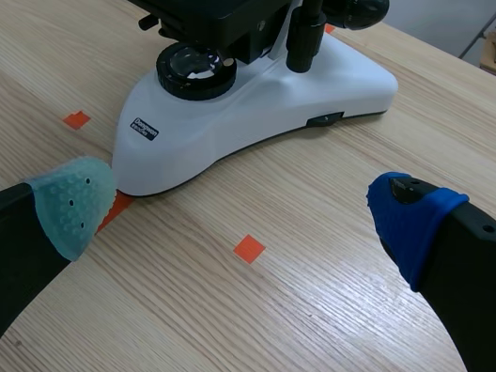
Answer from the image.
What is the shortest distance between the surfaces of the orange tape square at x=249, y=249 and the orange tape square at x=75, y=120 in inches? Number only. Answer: 7.6
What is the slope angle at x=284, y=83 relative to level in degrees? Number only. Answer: 32
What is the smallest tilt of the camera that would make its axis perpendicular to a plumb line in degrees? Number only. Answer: 57
